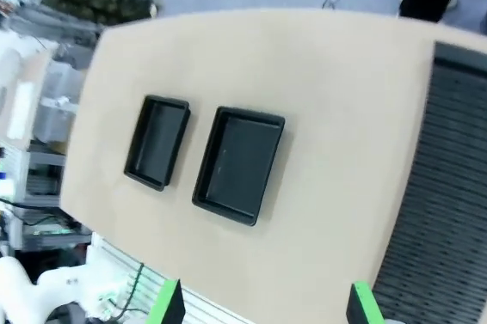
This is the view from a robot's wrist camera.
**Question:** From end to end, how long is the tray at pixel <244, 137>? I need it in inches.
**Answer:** ~7.4 in

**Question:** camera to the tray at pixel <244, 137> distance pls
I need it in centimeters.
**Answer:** ~54.9 cm

